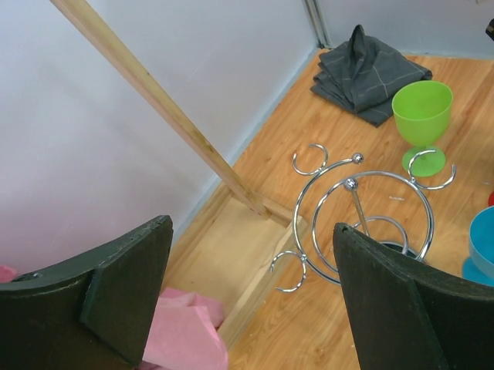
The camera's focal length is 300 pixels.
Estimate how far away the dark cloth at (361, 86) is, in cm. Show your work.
Physical size ~ 19.2 cm
Endpoints: (347, 110), (388, 46)
Size in pixels = sqrt((388 - 347)**2 + (110 - 46)**2) = 76 px
Depth = focal length * physical size / size in pixels = 300 * 19.2 / 76 = 75.8 cm
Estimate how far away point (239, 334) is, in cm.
57.0
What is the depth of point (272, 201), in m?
0.632
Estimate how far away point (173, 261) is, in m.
0.702
